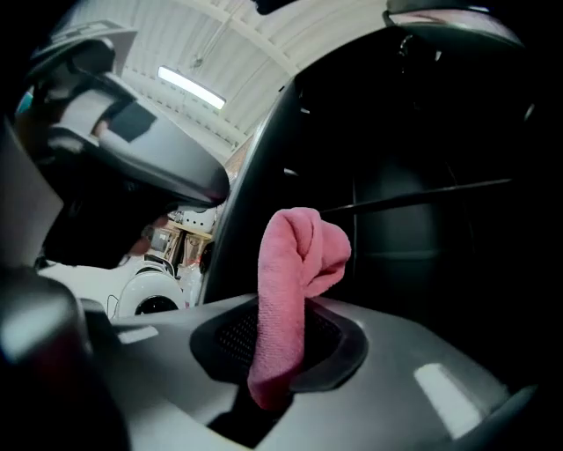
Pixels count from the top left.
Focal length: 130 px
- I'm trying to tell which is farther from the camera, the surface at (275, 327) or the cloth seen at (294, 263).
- The cloth seen at (294, 263).
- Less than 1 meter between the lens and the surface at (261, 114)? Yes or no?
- No.
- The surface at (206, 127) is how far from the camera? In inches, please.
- About 85.2 inches.
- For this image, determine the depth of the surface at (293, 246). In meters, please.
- About 0.097 meters.
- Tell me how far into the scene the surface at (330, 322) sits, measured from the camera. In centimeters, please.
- About 6.4 centimeters.
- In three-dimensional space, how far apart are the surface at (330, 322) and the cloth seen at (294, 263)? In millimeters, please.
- About 44 millimeters.
